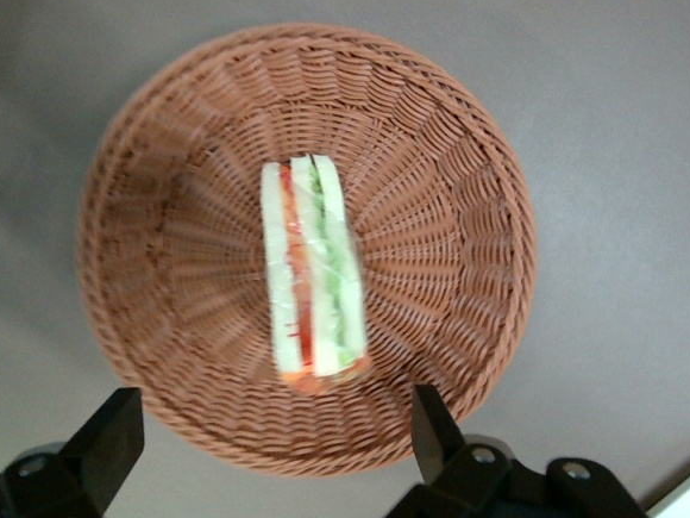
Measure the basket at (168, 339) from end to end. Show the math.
Physical size ≈ 28.8 cm
Edges: (79, 250), (535, 250)
Size in the image = 535 - 79 = 456 px
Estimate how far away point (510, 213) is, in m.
0.279
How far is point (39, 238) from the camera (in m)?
0.353
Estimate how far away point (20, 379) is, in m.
0.376
